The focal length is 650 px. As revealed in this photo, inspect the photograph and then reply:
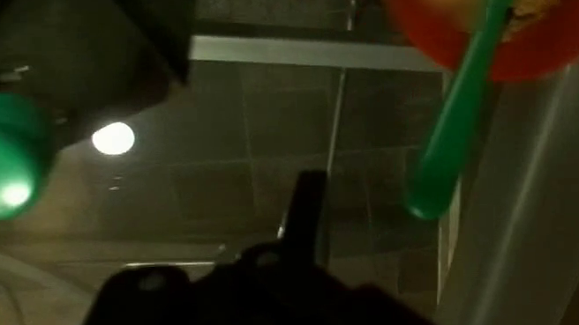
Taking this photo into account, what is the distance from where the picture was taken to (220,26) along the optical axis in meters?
0.342

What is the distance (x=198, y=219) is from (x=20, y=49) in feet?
4.136

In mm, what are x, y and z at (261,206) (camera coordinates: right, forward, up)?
(-55, 1397, -92)

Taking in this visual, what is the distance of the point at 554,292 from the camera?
1.443ft

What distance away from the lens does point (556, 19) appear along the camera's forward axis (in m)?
0.277

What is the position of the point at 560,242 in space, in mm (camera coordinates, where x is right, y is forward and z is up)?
(177, 408, -53)

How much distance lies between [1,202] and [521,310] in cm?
39.1

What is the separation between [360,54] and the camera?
344 mm

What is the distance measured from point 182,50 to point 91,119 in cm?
3.6

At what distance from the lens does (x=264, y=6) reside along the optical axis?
115.2 cm

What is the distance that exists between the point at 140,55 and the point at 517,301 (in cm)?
35.1

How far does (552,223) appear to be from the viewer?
15.69 inches

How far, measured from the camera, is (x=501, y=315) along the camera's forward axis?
46.2cm

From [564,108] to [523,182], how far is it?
0.059 meters

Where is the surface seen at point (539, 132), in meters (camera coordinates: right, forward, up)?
(0.143, 0.354, 0.017)

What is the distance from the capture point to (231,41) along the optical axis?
1.111 feet

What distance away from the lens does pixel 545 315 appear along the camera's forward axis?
17.81 inches
